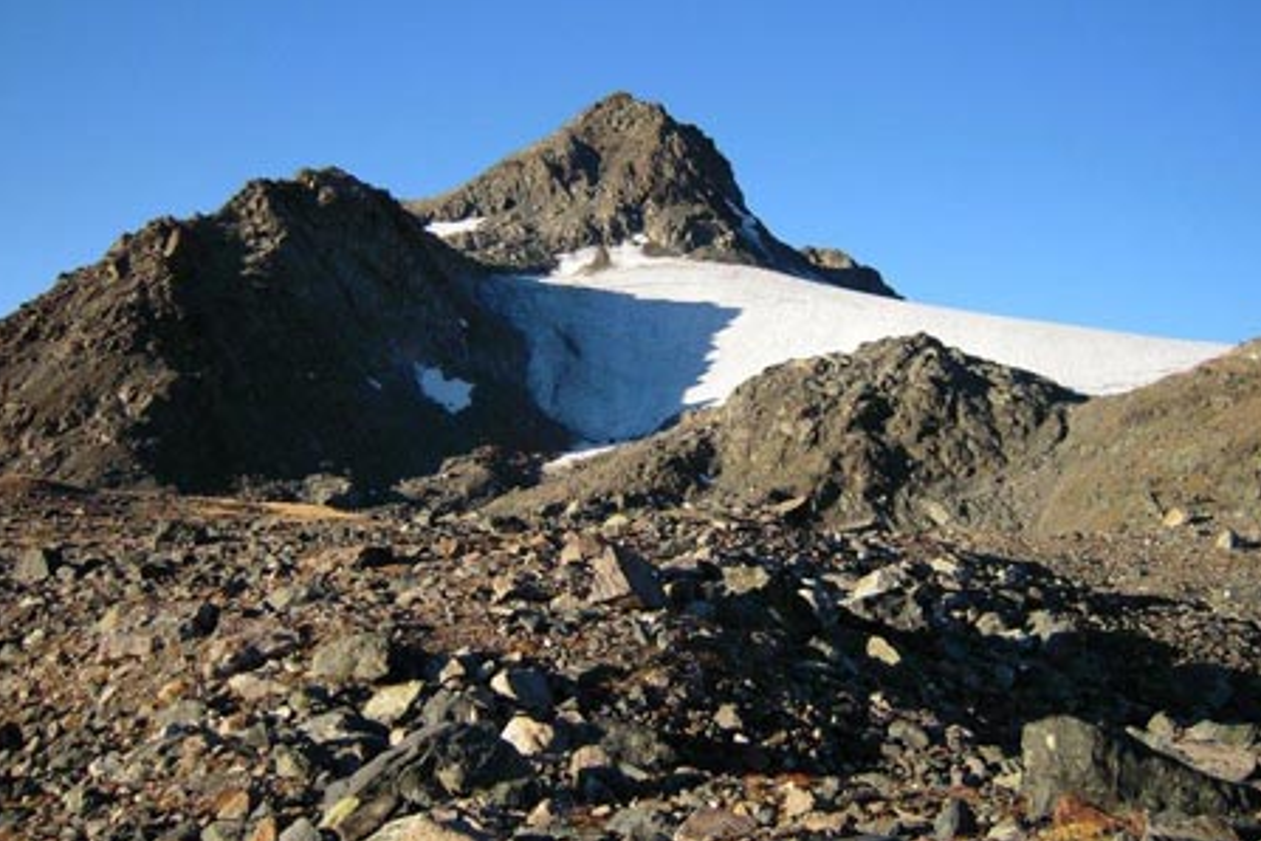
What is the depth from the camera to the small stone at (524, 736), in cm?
813.3
